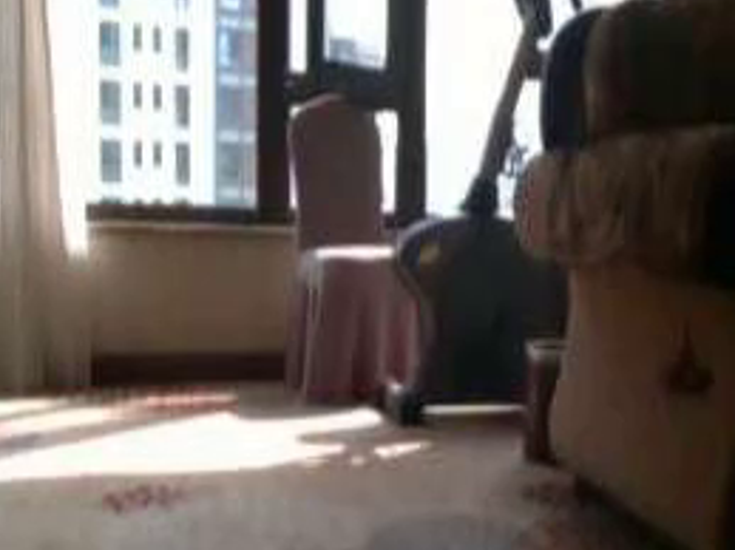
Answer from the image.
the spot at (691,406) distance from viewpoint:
5.6 ft.
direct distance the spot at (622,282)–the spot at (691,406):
1.3 ft.
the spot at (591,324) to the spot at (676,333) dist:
1.4 ft.
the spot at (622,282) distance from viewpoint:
6.8 ft.
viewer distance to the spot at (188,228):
12.9 ft.
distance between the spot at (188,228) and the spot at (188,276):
0.5 ft.
